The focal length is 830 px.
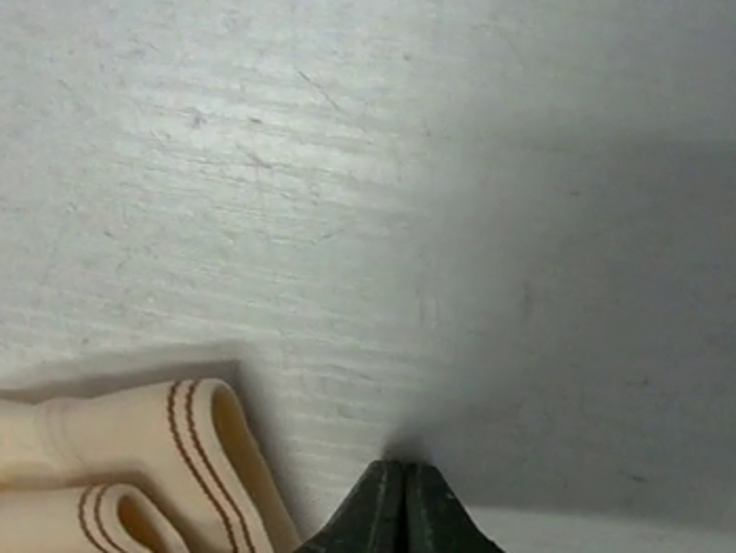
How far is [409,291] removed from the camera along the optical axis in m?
0.128

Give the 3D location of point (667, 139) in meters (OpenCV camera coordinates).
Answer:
(0.039, -0.018, 0.108)

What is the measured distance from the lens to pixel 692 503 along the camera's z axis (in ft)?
0.440

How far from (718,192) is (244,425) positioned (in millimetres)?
85

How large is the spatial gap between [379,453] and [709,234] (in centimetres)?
6.6

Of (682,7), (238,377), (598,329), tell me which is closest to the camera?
(682,7)

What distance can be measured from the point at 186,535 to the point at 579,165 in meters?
0.097

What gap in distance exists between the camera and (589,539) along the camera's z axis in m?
0.143

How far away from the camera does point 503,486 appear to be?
142 millimetres

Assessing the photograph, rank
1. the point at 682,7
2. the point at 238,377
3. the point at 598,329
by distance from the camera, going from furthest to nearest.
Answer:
the point at 238,377 > the point at 598,329 > the point at 682,7

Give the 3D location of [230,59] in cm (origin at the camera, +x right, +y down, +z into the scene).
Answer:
(-1.9, -2.9, 11.8)

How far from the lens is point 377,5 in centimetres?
10.9

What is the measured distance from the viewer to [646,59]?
0.104 metres

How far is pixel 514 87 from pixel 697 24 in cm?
2.3

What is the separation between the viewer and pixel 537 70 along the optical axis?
0.108 m

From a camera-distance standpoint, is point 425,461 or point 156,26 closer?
point 156,26

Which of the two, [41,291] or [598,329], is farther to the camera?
[41,291]

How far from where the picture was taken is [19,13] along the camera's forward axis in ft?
0.398

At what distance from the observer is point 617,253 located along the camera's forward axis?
117 millimetres

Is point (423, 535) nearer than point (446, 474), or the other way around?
point (423, 535)

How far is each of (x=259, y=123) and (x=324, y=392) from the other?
0.046 m

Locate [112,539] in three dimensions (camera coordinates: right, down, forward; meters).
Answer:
(-0.047, 0.048, 0.150)
